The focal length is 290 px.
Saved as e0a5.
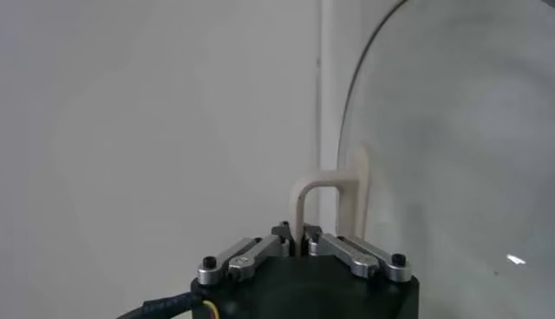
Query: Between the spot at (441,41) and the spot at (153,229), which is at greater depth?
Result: The spot at (153,229)
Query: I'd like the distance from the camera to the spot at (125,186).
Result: Around 53.6 cm
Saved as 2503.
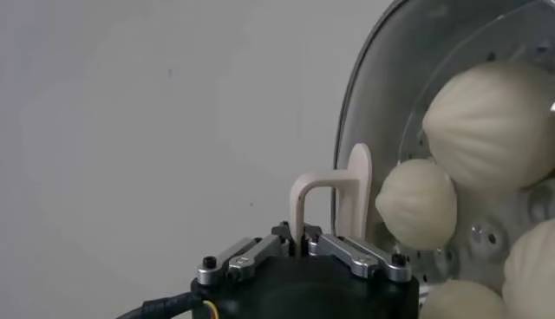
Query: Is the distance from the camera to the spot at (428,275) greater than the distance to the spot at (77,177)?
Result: No
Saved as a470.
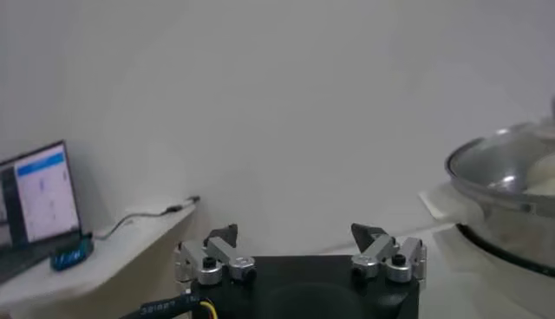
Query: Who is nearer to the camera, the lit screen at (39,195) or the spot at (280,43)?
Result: The spot at (280,43)
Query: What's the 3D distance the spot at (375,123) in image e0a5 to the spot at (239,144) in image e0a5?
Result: Around 30.4 cm
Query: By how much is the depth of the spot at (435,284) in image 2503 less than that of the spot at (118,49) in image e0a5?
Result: 21.1 cm
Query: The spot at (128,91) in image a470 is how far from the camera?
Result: Around 71.1 cm
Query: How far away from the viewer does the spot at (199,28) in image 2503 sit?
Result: Around 44.7 cm
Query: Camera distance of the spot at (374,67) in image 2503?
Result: Around 23.3 cm
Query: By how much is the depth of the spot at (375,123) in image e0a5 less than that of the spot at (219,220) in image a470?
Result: 45.9 cm
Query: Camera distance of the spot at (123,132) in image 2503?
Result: Around 48.4 cm
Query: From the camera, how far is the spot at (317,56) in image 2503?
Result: Around 46.5 cm
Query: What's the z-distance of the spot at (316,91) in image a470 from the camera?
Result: Around 62.5 cm
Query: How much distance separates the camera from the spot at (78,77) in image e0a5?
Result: Around 47.1 cm
